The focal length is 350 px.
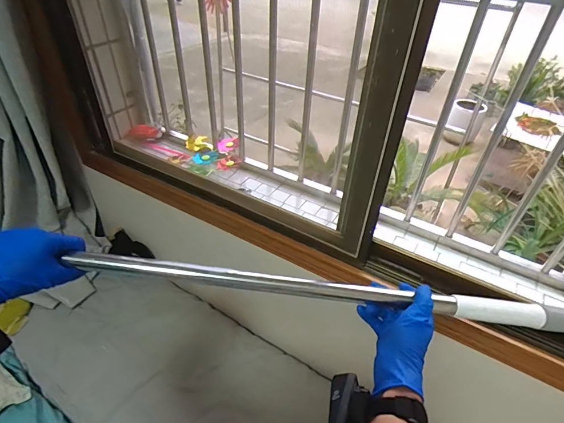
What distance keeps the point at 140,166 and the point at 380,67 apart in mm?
892

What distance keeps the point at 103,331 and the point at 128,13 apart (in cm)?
111.8

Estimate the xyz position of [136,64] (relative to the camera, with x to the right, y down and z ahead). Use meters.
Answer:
(-0.553, -0.558, 1.344)

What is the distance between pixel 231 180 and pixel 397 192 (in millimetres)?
1403

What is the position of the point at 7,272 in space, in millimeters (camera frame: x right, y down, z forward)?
(-313, 70, 404)

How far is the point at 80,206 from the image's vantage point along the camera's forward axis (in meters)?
1.50

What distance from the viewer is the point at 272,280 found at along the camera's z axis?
0.47m

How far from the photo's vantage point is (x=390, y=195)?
232.7 centimetres

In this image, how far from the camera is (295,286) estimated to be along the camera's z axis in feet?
1.55

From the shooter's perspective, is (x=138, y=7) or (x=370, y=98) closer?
(x=370, y=98)

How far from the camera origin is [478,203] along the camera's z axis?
95.67 inches

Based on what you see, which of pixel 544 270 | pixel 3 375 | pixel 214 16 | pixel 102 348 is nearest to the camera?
pixel 544 270

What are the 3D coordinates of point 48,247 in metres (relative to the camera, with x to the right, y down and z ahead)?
(-0.289, 0.044, 0.439)

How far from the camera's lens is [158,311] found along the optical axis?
4.635ft

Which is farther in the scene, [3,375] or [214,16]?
[214,16]

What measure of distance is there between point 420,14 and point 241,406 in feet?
3.75

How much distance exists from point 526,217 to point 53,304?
8.172 feet

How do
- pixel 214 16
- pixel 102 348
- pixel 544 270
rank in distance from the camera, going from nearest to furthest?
pixel 544 270 → pixel 102 348 → pixel 214 16

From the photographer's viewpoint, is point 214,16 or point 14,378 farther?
point 214,16

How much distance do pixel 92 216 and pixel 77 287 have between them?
329 millimetres

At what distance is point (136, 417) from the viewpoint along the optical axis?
1.13 metres

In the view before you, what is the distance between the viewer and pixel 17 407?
3.550 ft

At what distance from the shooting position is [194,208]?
48.36 inches
